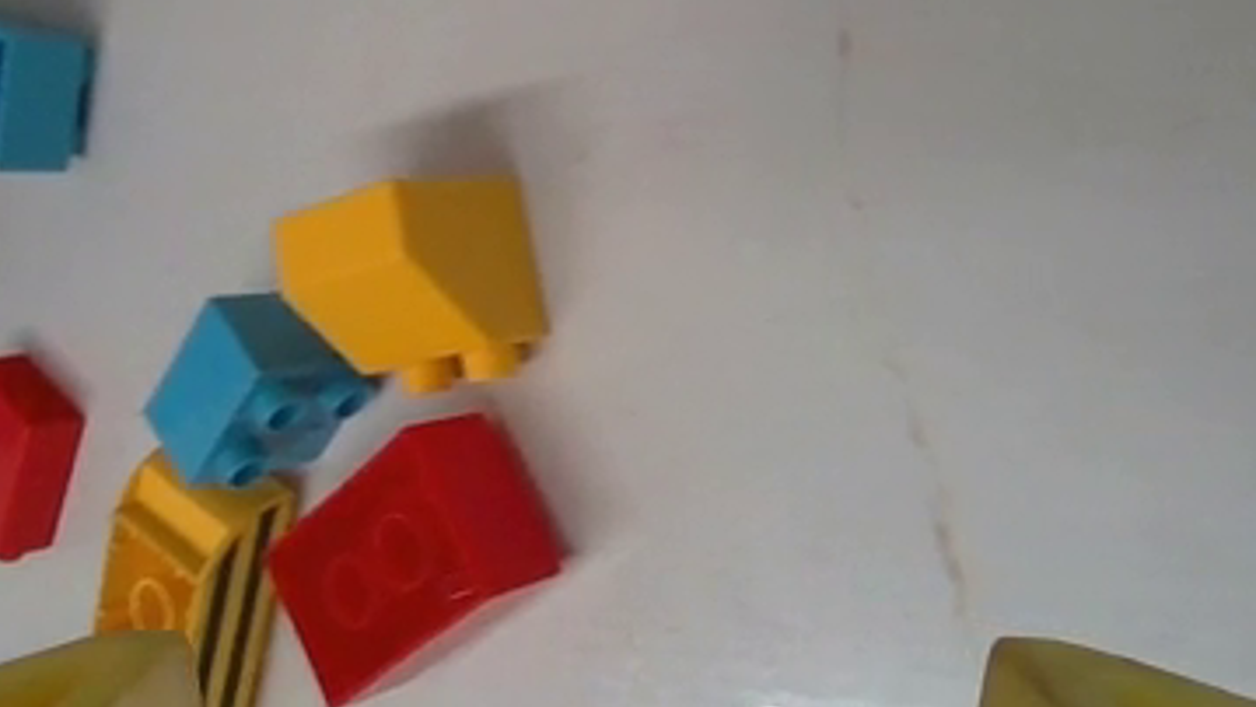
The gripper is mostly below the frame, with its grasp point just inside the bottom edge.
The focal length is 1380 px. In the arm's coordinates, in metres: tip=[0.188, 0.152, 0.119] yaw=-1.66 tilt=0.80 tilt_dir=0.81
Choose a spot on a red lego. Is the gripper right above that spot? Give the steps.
Red lego: pixel (432, 533)
Spot straight below the gripper: (1108, 468)
Gap right in the picture ≈ -0.103 m
Gap up in the picture ≈ -0.021 m
Picture right, in the arm's axes = (cos(yaw), sin(yaw)) = (cos(-1.66), sin(-1.66)) = (-0.089, -0.996)
Picture up, in the arm's axes = (-sin(yaw), cos(yaw)) = (0.996, -0.089)
Move = gap right × picture right + gap up × picture up = -0.103 × (-0.089, -0.996) + (-0.021) × (0.996, -0.089) = (-0.012, 0.104) m
Target = tip + move = (0.188, 0.152) + (-0.012, 0.104) = (0.176, 0.256) m
Distance to move = √((-0.012)² + 0.104²) = 0.105 m
Lined up (within 0.02 m)? 0.105 ≥ 0.02, so no
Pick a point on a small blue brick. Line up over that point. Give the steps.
Small blue brick: pixel (253, 393)
Spot straight below the gripper: (1108, 468)
Gap right in the picture ≈ -0.139 m
Gap up in the picture ≈ 0.000 m
Picture right, in the arm's axes = (cos(yaw), sin(yaw)) = (cos(-1.66), sin(-1.66)) = (-0.089, -0.996)
Picture up, in the arm's axes = (-sin(yaw), cos(yaw)) = (0.996, -0.089)
Move = gap right × picture right + gap up × picture up = -0.139 × (-0.089, -0.996) + 0.000 × (0.996, -0.089) = (0.012, 0.138) m
Target = tip + move = (0.188, 0.152) + (0.012, 0.138) = (0.200, 0.290) m
Distance to move = √(0.012² + 0.138²) = 0.139 m
Lined up before the move (within 0.02 m)? 0.139 ≥ 0.02, so no
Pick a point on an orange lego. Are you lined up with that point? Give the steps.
Orange lego: pixel (411, 271)
Spot straight below the gripper: (1108, 468)
Gap right in the picture ≈ -0.099 m
Gap up in the picture ≈ 0.023 m
Picture right, in the arm's axes = (cos(yaw), sin(yaw)) = (cos(-1.66), sin(-1.66)) = (-0.089, -0.996)
Picture up, in the arm's axes = (-sin(yaw), cos(yaw)) = (0.996, -0.089)
Move = gap right × picture right + gap up × picture up = -0.099 × (-0.089, -0.996) + 0.023 × (0.996, -0.089) = (0.032, 0.097) m
Target = tip + move = (0.188, 0.152) + (0.032, 0.097) = (0.220, 0.249) m
Distance to move = √(0.032² + 0.097²) = 0.102 m
Lined up (within 0.02 m)? 0.102 ≥ 0.02, so no
